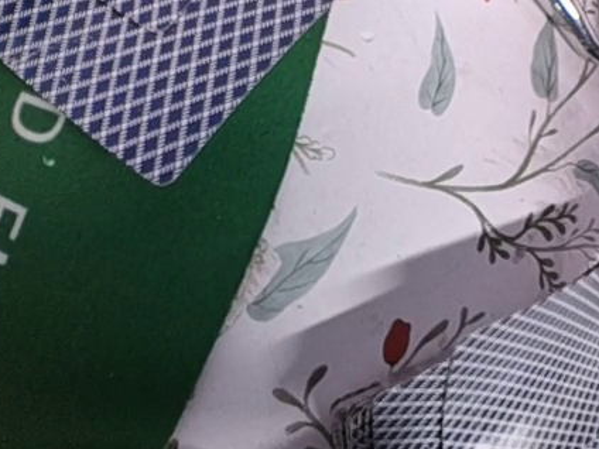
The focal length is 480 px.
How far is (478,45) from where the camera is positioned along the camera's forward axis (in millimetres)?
118

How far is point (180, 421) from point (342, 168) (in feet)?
0.210

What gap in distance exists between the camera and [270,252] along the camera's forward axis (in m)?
0.098

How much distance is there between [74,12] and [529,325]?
0.124 m

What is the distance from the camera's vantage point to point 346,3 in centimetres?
10.3

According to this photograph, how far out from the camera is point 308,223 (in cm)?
10.1

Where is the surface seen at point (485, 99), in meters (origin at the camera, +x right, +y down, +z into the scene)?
(0.049, -0.034, 0.119)

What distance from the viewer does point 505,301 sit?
125 mm

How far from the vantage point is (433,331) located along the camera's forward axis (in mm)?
116

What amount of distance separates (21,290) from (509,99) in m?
0.127

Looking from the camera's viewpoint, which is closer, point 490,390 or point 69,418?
point 69,418

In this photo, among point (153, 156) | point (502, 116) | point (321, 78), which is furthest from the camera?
point (502, 116)

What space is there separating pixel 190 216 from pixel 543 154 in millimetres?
103

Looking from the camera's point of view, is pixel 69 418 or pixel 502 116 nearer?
pixel 69 418

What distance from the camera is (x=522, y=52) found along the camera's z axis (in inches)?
4.91

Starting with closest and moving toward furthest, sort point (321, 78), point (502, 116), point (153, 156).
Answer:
point (153, 156) → point (321, 78) → point (502, 116)

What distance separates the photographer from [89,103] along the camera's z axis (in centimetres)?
7.7

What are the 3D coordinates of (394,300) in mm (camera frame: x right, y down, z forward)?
(22, 18, 111)

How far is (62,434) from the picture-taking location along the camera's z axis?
0.080 meters

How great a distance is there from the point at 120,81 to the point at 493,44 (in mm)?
98

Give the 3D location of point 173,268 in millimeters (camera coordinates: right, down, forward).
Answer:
(-24, 8, 88)

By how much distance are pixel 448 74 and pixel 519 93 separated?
27 mm

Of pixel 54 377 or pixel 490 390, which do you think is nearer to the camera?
pixel 54 377
